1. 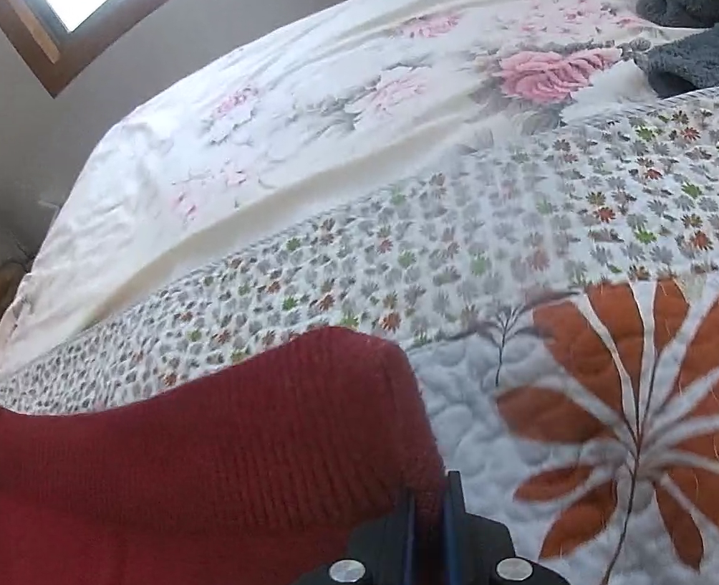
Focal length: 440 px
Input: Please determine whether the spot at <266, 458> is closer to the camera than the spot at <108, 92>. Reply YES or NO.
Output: YES
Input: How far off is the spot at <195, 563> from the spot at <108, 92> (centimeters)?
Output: 206.1 centimeters
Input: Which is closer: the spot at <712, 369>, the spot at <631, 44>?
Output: the spot at <712, 369>
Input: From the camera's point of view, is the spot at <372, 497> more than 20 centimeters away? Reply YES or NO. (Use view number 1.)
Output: NO
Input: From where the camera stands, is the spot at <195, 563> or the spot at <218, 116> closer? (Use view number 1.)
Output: the spot at <195, 563>
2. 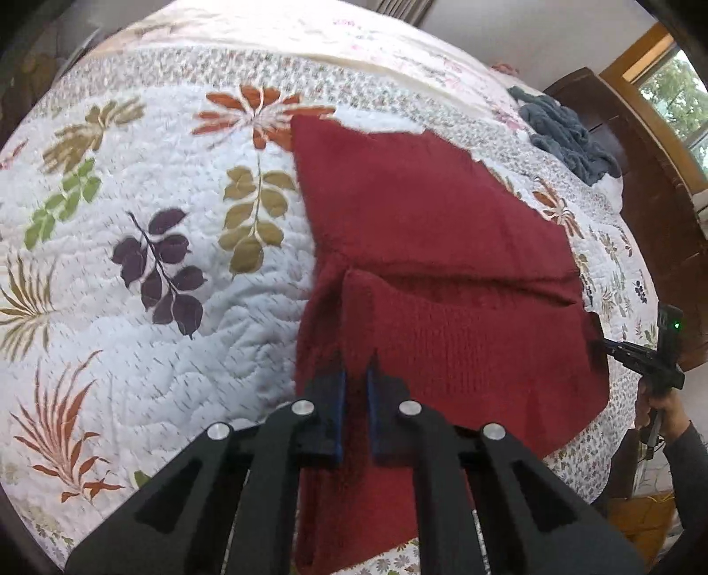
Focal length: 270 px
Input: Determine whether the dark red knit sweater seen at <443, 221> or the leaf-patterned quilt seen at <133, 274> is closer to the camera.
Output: the leaf-patterned quilt
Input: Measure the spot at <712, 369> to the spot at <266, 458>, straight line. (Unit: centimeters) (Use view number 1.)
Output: 19.8 centimeters
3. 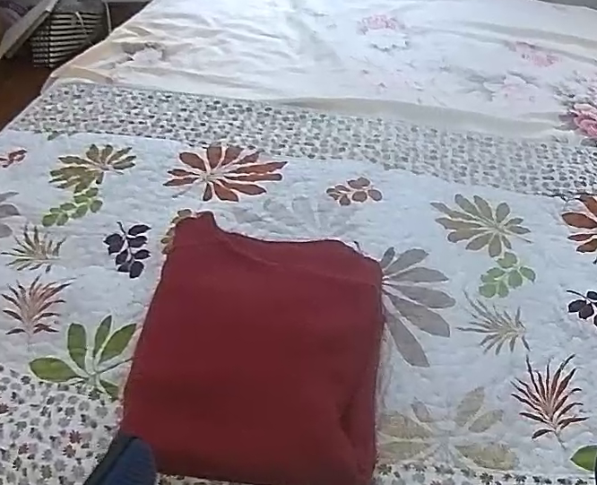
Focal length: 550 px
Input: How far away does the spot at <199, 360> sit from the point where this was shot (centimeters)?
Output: 54.4 centimeters
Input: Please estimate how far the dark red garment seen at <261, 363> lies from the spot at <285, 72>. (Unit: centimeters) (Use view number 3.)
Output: 74.2 centimeters
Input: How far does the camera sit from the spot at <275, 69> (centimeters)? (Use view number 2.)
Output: 29.3 centimeters
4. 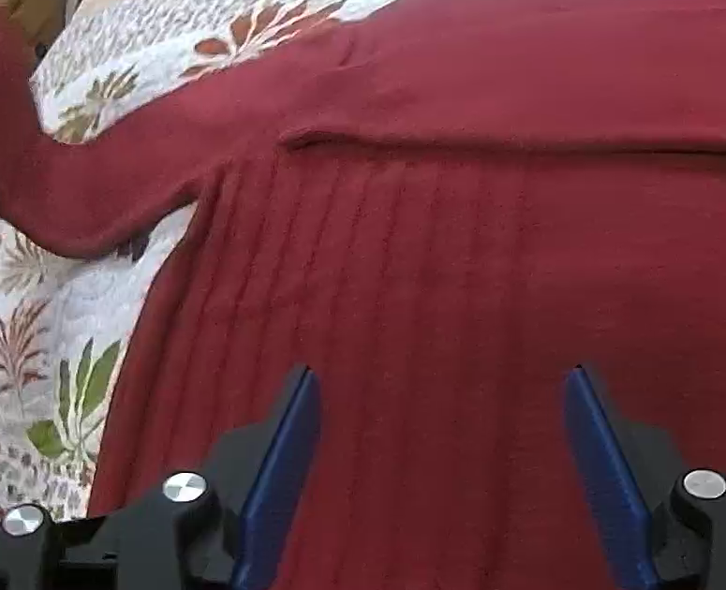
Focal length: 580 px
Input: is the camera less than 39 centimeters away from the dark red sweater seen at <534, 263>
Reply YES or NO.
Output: YES
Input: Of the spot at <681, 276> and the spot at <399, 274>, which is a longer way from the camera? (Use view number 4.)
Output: the spot at <399, 274>
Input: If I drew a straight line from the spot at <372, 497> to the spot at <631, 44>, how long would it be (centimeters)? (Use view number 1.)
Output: 51.2 centimeters
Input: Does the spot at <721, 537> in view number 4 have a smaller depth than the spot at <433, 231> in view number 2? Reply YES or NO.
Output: YES
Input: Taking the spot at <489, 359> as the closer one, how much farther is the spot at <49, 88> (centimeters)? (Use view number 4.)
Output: 41.9 centimeters
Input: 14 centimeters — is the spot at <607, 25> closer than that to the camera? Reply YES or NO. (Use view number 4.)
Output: NO
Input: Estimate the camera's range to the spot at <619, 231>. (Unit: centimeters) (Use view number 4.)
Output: 27.0 centimeters
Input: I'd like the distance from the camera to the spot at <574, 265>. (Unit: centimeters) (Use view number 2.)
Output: 35.8 centimeters
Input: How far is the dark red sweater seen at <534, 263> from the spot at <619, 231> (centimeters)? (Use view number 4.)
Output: 4.7 centimeters
